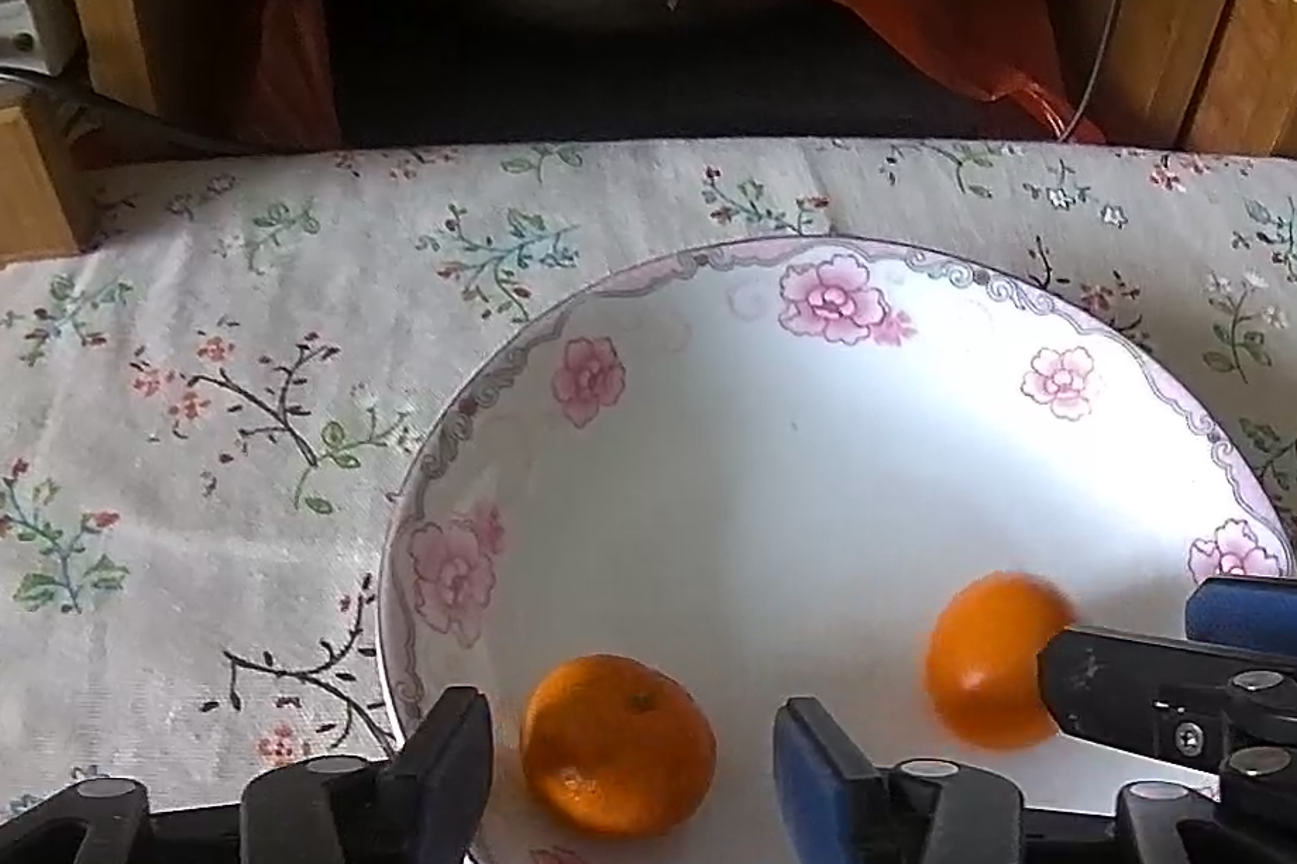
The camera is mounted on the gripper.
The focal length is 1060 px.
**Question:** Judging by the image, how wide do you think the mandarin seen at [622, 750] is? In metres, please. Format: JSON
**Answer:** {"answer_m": 0.033}

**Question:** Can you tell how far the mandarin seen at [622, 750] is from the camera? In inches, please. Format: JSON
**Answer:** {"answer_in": 6.6}

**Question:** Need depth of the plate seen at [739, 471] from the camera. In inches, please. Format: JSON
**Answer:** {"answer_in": 9.1}

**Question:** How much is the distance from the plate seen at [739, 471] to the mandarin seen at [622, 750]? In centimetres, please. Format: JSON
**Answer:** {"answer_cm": 8.4}

